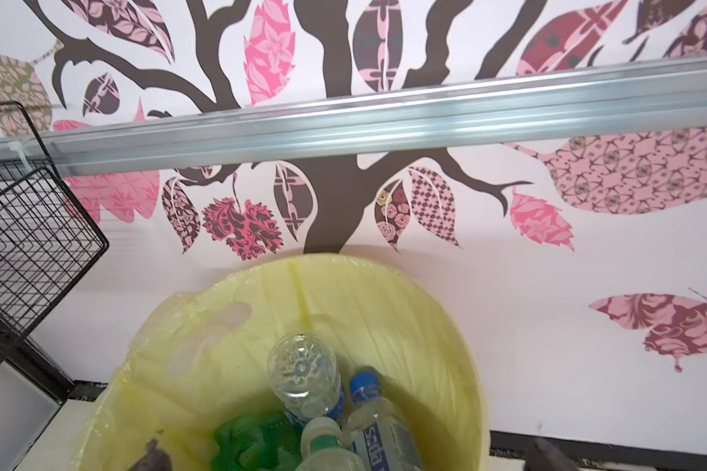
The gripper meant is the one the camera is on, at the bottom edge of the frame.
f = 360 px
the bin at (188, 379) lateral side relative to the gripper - Left
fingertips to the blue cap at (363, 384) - 0.29 m
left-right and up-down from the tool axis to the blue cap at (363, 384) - Right 0.02 m, down 0.19 m
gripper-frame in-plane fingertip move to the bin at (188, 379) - Left 0.14 m, down 0.15 m
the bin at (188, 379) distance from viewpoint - 0.33 m
